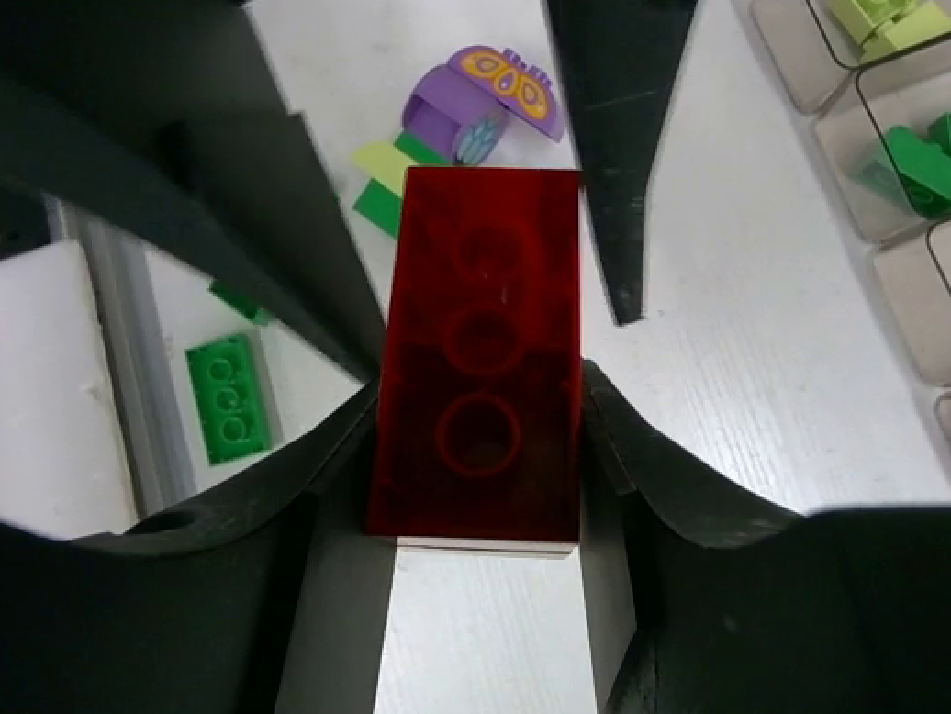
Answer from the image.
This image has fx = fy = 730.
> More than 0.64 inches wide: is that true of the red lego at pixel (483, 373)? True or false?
True.
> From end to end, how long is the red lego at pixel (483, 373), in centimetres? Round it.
7 centimetres.
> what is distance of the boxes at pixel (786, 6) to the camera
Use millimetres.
364 millimetres.
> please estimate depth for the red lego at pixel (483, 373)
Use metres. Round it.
0.12 metres.
